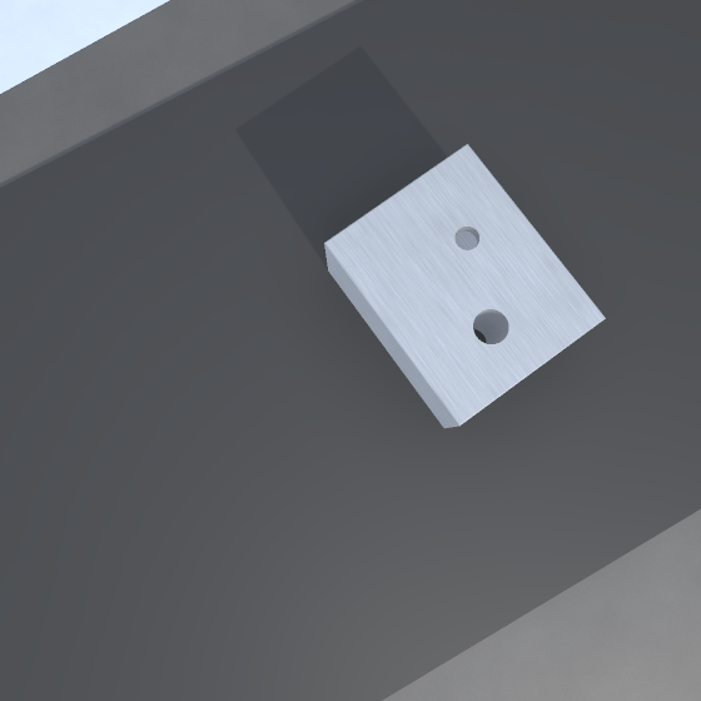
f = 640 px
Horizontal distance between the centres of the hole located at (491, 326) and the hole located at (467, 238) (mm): 35
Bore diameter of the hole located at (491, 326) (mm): 13
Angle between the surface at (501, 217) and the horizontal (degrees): 0
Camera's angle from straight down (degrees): 8
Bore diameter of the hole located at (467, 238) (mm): 10
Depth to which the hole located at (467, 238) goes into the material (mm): 5
